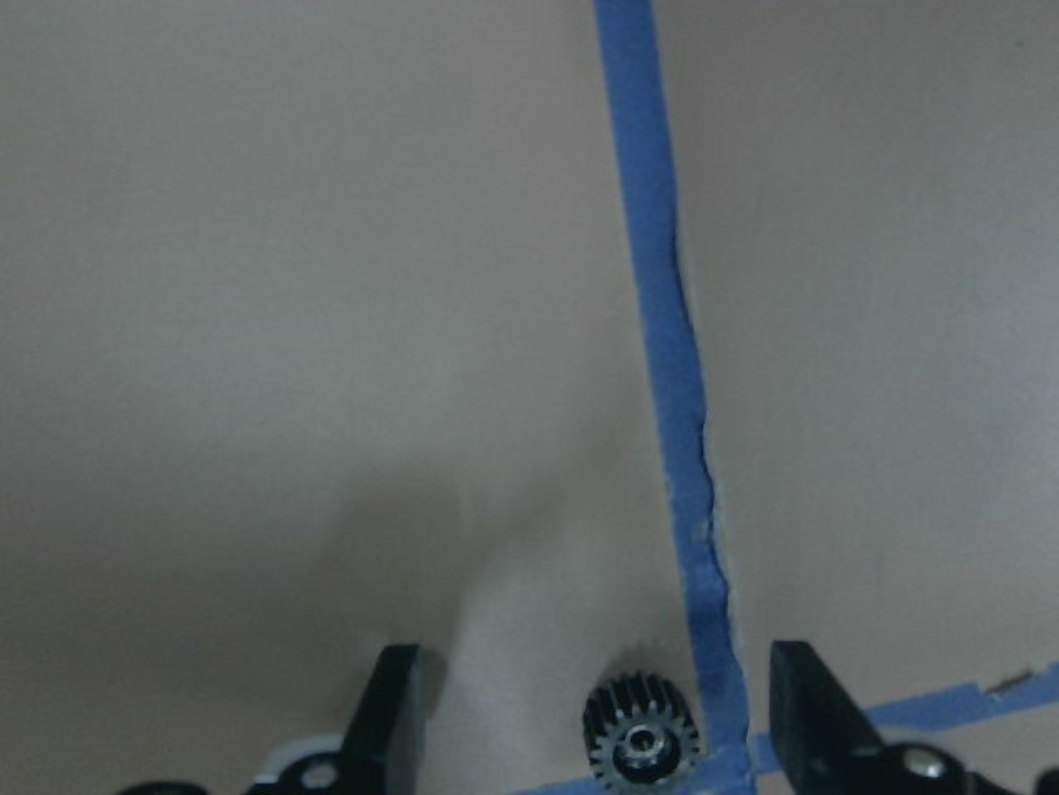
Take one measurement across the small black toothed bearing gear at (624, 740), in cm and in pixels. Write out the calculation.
Actual span ≈ 2.1 cm
Opposite edges: (588, 753), (690, 719)
Span in the image = √((690 - 588)² + (753 - 719)²) = 108 px
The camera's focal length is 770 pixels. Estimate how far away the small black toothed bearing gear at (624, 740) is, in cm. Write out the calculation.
Distance from the camera = focal length · actual span / span in the image = 770 · 2.1 / 108 = 15.0 cm
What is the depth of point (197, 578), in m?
0.144
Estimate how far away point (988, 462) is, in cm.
15.3
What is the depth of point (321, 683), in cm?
15.0
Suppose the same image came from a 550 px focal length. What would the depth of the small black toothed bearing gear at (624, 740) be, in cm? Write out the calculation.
Distance from the camera = focal length · actual span / span in the image = 550 · 2.1 / 108 = 10.7 cm
